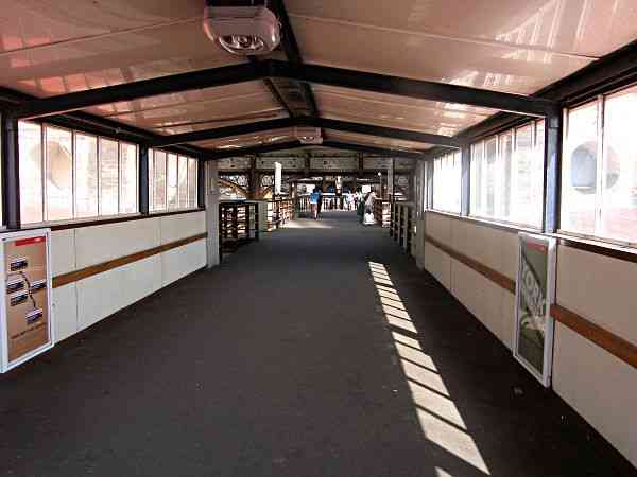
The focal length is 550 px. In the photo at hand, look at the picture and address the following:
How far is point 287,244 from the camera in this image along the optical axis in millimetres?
17047

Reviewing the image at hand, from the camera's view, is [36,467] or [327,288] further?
[327,288]

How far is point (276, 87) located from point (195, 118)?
166cm

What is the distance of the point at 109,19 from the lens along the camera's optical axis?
3689 mm

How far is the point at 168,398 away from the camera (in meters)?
4.24

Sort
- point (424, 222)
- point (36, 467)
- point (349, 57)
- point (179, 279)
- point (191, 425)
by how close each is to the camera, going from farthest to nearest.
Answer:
1. point (424, 222)
2. point (179, 279)
3. point (349, 57)
4. point (191, 425)
5. point (36, 467)

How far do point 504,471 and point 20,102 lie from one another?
518 cm

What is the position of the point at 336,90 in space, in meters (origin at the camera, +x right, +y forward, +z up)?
(0.21, 6.78, 1.81)

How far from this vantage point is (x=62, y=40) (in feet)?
13.1

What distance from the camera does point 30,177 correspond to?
5715 millimetres

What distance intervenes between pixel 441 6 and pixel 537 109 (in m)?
1.89

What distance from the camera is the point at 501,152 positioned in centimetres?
703

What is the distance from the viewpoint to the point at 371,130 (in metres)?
8.98

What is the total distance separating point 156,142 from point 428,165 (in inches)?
248

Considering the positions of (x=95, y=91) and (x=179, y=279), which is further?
(x=179, y=279)

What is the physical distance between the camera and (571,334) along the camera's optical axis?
399 centimetres

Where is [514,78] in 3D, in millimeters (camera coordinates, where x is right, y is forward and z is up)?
(1676, 4742, 1367)

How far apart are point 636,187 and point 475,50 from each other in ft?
4.94

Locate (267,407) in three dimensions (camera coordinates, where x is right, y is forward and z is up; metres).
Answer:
(-0.38, 4.07, -1.24)

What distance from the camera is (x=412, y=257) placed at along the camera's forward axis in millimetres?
13734

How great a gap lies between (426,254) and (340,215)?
26476 mm

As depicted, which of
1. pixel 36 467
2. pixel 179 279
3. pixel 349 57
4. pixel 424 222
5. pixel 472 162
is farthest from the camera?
pixel 424 222

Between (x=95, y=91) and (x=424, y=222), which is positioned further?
(x=424, y=222)
